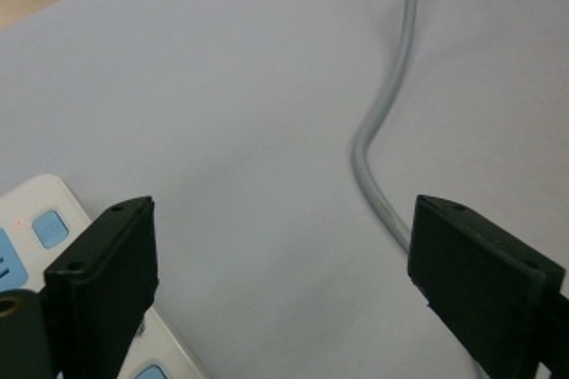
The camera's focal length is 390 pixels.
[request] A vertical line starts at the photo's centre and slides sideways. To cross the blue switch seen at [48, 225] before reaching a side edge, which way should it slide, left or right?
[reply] left
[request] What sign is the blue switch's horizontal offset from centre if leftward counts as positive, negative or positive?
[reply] positive
